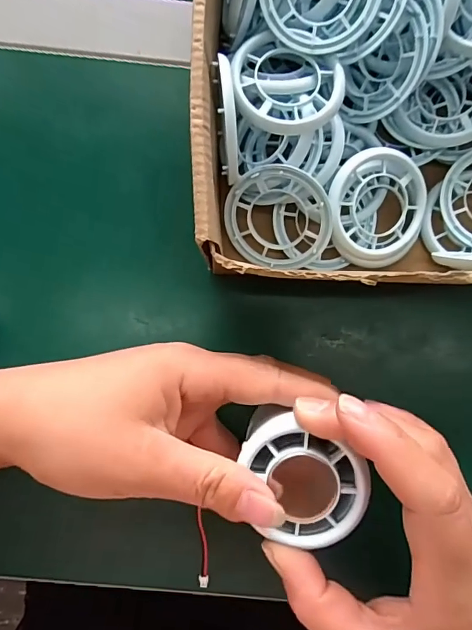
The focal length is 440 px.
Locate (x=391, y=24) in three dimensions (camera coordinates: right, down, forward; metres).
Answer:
(0.074, -0.138, 0.208)

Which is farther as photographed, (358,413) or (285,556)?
(285,556)

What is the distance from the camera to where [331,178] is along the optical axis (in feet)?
0.745

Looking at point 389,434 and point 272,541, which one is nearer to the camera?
point 389,434

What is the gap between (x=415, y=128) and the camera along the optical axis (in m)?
0.239

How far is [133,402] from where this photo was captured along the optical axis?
7.06 inches

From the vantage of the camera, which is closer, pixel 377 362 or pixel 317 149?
pixel 317 149

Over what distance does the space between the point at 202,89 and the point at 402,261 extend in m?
0.144

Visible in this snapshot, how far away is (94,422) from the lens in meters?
0.175

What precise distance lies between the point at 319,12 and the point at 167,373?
0.645 ft

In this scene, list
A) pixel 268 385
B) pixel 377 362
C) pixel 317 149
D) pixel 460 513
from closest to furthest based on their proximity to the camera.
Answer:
pixel 460 513
pixel 268 385
pixel 317 149
pixel 377 362

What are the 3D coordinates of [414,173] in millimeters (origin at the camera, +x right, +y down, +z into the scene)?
(95, -76, 234)

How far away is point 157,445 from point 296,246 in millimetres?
133

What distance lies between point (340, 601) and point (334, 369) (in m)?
0.118

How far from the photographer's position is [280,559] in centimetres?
18.7

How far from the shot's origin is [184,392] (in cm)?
19.1

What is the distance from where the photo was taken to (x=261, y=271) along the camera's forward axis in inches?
7.48

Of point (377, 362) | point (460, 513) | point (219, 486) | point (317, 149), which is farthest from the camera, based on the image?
point (377, 362)

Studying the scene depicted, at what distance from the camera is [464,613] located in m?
0.152

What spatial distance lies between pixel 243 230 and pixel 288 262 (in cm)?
3.1

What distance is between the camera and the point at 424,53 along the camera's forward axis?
0.208 metres

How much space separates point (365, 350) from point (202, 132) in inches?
5.88

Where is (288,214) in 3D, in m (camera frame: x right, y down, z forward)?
(0.030, -0.056, 0.246)
